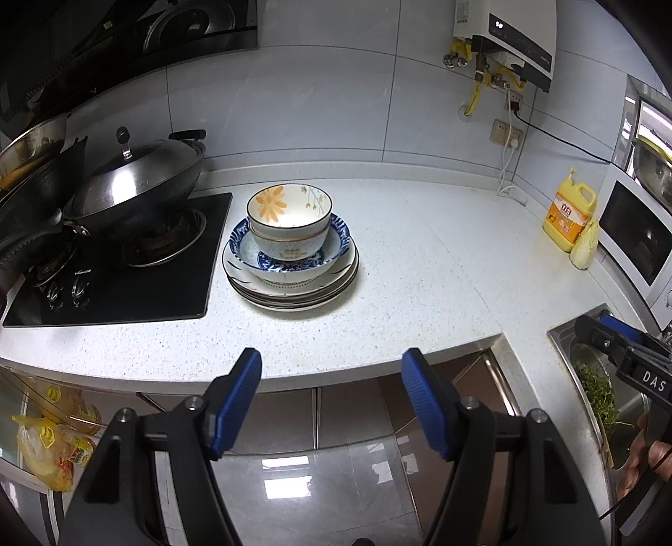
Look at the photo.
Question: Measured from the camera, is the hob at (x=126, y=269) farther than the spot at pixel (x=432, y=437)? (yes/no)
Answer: Yes

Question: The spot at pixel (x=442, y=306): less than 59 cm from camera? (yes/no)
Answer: Yes

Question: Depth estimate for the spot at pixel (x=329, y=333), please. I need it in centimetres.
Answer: Estimated at 32.7 cm.

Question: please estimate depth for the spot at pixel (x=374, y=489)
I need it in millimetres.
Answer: 734 mm from the camera.

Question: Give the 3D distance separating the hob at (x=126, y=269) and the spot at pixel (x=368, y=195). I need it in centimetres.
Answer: approx 56.9 cm

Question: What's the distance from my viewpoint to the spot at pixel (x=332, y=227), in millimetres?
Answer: 381 mm from the camera.

